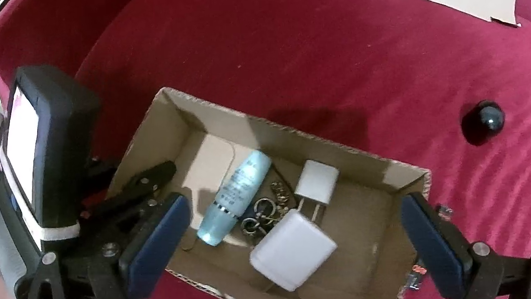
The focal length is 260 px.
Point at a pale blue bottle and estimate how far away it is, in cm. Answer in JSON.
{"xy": [235, 198], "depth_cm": 19.1}
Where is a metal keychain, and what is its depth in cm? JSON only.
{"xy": [264, 213], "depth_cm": 20.0}
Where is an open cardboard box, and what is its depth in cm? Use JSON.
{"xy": [202, 115], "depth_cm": 20.3}
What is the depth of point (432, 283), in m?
0.170
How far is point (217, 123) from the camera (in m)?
0.206
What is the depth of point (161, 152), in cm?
20.6
